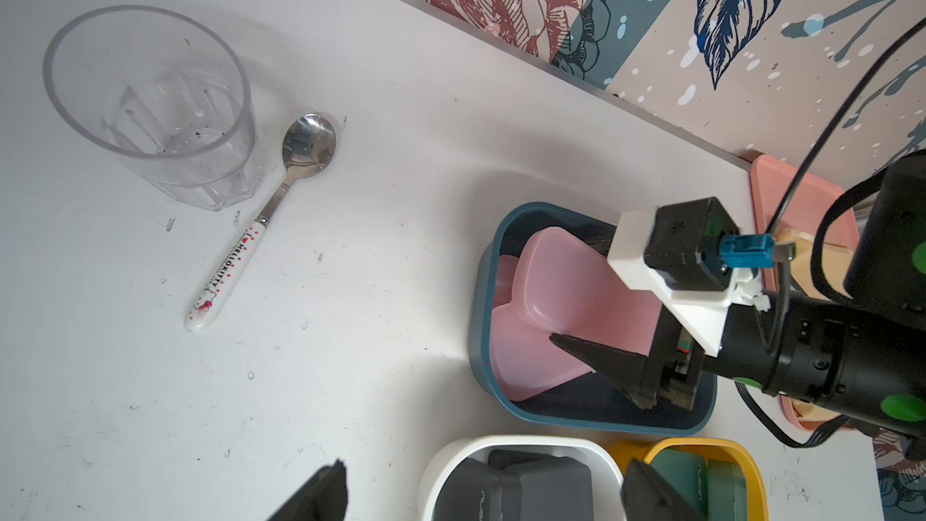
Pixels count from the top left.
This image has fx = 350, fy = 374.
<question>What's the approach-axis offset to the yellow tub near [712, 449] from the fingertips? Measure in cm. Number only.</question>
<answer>16.4</answer>
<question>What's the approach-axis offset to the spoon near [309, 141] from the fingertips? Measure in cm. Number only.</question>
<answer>23.0</answer>
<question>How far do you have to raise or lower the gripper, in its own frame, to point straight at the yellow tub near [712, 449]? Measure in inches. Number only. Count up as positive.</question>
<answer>-7.6</answer>
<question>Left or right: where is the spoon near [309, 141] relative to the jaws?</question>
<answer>left</answer>
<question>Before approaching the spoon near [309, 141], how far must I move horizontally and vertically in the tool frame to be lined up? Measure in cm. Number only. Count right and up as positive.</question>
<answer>[-14.0, +5.8]</answer>
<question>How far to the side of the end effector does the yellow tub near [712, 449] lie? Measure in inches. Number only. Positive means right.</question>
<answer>+8.5</answer>
